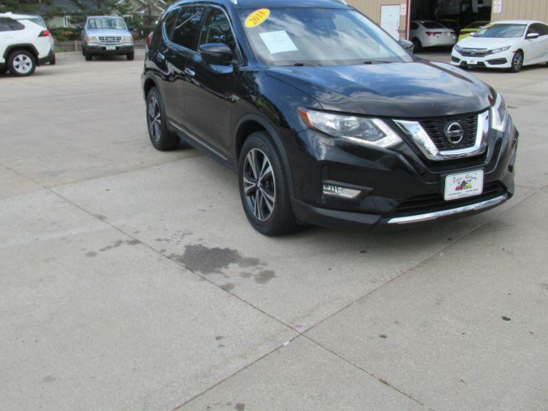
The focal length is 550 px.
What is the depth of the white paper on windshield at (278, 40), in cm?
459.0
